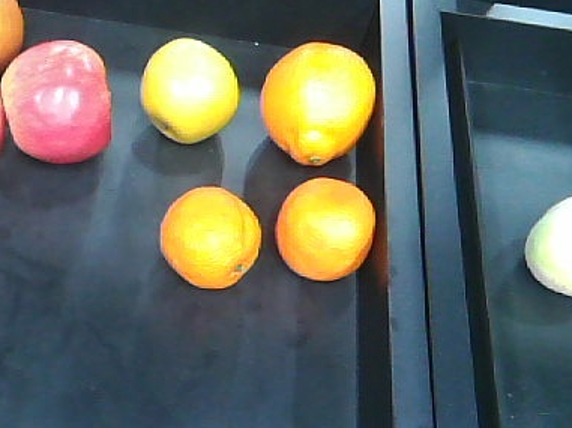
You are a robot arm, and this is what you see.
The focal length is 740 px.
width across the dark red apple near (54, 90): 8.2 centimetres
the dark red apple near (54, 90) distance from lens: 56.4 centimetres
